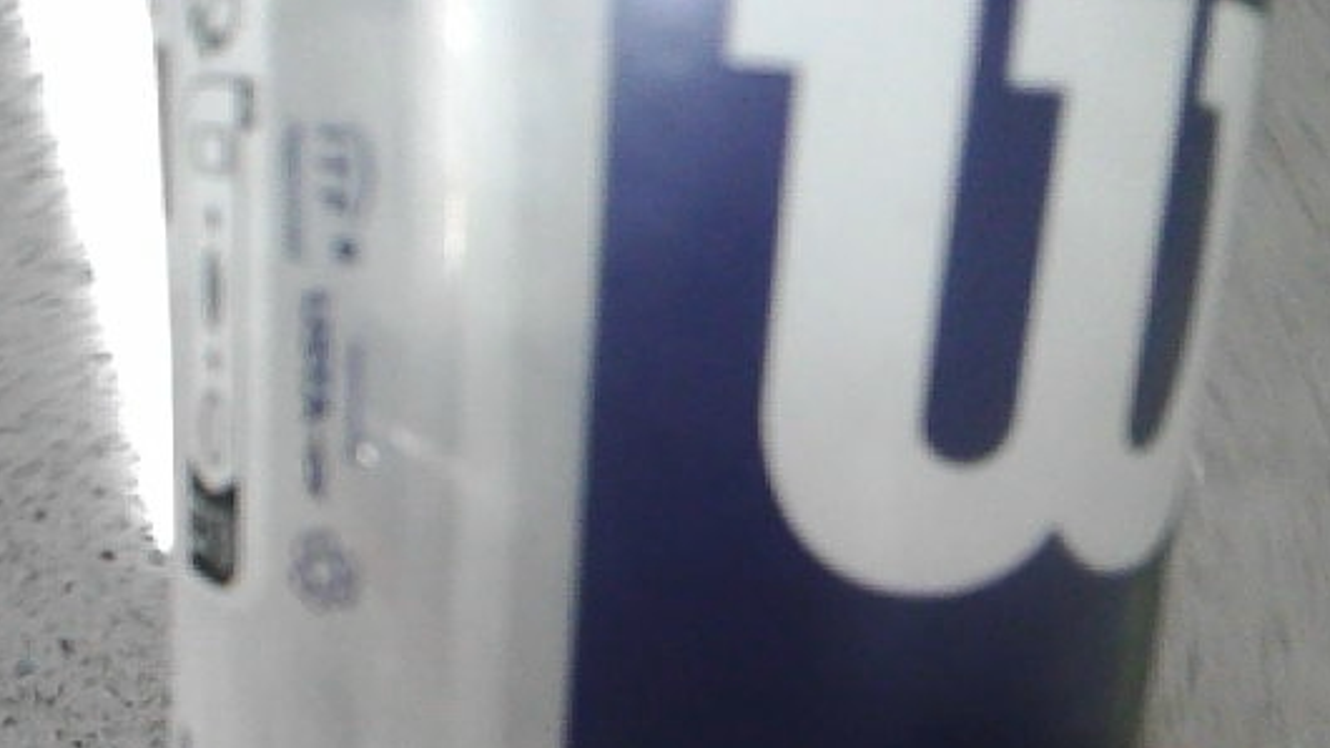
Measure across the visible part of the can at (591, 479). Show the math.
Actual size ≈ 6.3 cm
Opposite edges: (179, 479), (1183, 479)
Size in the image = 1183 − 179 = 1004 px
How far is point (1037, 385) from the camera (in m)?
0.068
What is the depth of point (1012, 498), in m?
0.069
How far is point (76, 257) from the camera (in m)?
0.200
